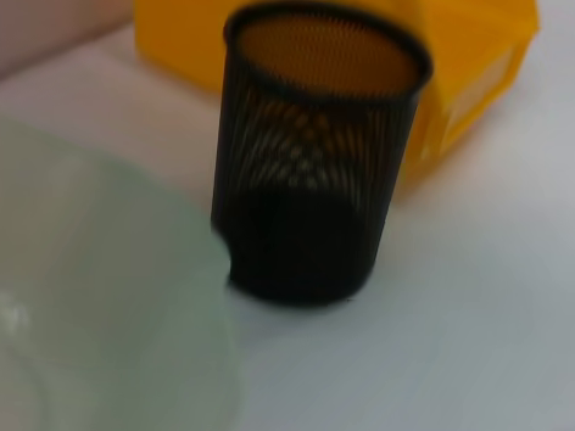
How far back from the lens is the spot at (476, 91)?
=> around 40.1 cm
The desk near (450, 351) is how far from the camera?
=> around 31.9 cm
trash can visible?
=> yes
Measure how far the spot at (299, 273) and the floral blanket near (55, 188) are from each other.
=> floral blanket not found
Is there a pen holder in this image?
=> yes
